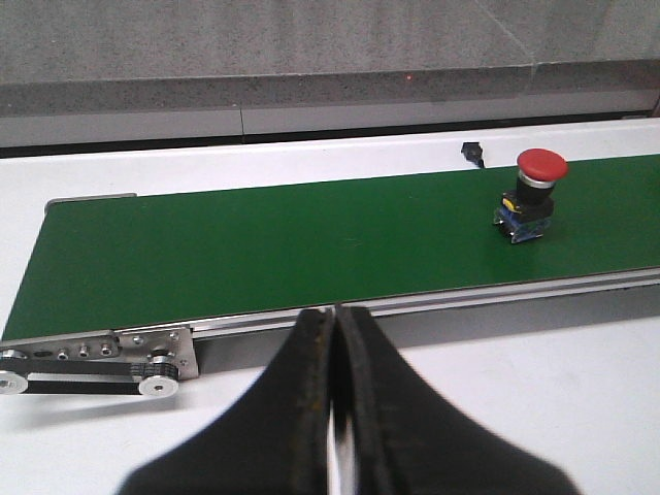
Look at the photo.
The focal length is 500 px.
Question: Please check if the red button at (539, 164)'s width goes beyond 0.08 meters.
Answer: Nope

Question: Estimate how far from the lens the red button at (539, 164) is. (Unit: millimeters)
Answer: I'd estimate 393 millimeters.

